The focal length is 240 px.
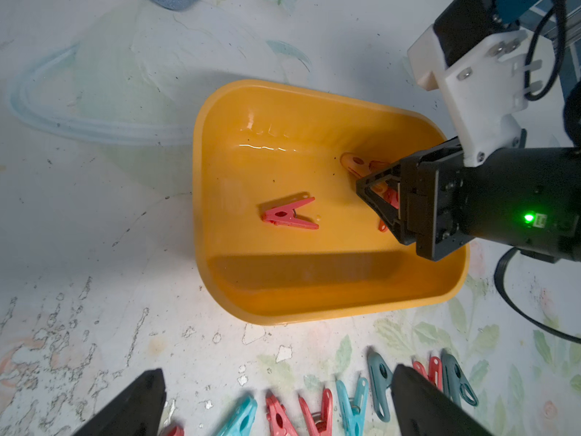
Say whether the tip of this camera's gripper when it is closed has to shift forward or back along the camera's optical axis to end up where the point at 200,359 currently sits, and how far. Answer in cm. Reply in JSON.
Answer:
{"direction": "forward", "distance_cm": 10.0}

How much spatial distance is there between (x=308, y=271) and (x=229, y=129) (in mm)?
144

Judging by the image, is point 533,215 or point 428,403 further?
point 533,215

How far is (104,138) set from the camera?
0.197 meters

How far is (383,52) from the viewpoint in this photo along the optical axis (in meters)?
0.343

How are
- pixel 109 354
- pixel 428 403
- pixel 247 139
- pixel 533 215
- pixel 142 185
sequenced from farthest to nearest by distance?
pixel 247 139 > pixel 142 185 > pixel 109 354 > pixel 533 215 > pixel 428 403

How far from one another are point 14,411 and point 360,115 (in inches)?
13.07

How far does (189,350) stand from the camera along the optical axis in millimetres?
191

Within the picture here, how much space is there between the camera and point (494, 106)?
153 millimetres

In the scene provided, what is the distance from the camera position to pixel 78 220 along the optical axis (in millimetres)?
180

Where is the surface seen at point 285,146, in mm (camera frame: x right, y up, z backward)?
(-6, 67, -253)

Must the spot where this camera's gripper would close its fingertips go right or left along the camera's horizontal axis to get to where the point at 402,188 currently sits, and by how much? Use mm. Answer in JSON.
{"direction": "right", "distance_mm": 83}

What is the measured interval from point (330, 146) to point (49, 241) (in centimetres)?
25.6

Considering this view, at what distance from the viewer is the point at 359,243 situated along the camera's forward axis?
0.269 metres

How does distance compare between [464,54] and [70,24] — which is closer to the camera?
[464,54]

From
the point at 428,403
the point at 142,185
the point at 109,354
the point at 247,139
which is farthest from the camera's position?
the point at 247,139

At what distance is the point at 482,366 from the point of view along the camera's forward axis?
30.9 centimetres

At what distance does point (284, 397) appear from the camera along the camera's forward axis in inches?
8.34

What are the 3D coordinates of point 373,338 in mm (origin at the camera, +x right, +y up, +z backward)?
(87, -120, -257)

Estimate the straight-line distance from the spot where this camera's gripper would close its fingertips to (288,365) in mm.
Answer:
145

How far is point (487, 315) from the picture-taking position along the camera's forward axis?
0.328 meters

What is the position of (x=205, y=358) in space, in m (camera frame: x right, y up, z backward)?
(-0.071, -0.109, -0.194)

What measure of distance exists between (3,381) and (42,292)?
0.056 metres

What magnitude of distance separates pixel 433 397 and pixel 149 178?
0.738ft

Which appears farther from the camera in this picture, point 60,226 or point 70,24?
point 70,24

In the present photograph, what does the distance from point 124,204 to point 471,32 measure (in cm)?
25.4

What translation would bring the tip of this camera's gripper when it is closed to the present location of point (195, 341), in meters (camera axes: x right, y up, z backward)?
(-0.074, -0.040, -0.101)
